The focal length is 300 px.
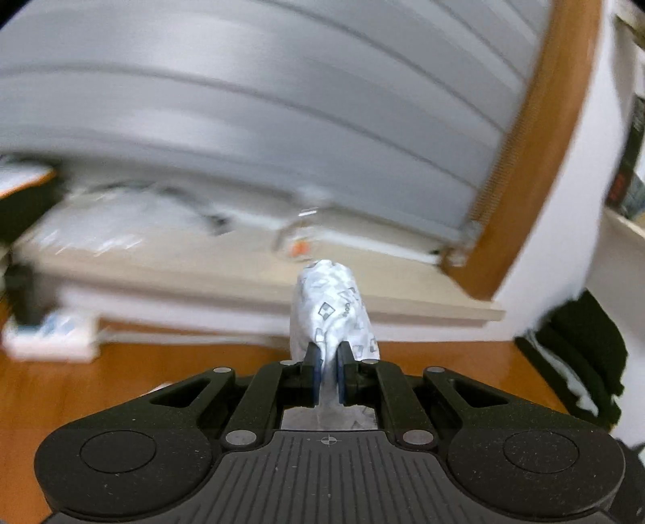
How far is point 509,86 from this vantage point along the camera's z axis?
0.371 metres

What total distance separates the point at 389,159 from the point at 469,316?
299 mm

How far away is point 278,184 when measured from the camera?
356 millimetres

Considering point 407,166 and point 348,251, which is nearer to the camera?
point 407,166

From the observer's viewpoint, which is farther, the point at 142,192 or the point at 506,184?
the point at 506,184

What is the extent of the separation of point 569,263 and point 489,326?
31.9 cm

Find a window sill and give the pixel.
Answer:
(242,282)

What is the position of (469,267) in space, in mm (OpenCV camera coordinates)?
(255, -12, 512)

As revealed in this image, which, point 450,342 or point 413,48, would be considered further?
point 450,342

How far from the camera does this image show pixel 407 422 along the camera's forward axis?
64mm

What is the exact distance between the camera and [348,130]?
0.353m

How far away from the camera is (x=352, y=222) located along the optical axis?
46.1cm

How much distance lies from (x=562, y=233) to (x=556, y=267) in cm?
10.6

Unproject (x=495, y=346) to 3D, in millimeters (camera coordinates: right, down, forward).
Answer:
(401, 175, 638)

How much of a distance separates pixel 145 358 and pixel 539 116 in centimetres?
68.4

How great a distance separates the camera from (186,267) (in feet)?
0.901

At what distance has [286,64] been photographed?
11.06 inches

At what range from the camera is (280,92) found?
29.9 cm
